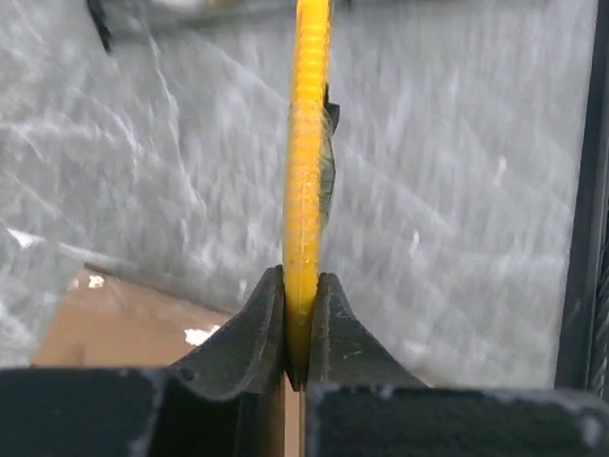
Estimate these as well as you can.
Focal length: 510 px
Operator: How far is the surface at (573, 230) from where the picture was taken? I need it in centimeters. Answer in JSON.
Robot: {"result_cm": 43.4}
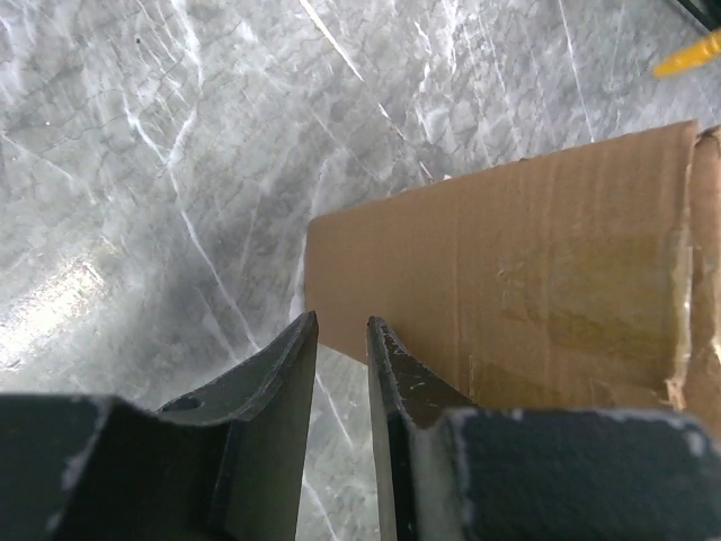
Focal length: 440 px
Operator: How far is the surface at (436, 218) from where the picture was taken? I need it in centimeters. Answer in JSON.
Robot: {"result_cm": 12.8}
